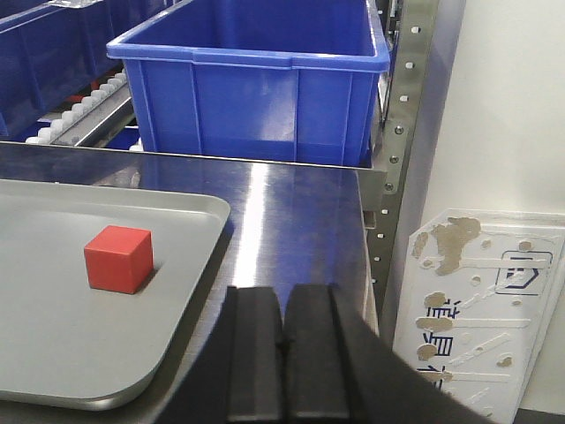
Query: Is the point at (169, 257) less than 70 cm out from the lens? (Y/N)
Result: Y
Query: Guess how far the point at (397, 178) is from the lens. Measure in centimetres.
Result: 72.0 cm
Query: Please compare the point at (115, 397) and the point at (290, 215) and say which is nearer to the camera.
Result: the point at (115, 397)
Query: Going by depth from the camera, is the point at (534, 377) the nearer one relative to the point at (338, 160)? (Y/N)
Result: N
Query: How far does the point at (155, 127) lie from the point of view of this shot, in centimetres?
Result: 61.1 cm
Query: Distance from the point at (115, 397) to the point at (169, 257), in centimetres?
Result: 14.3 cm
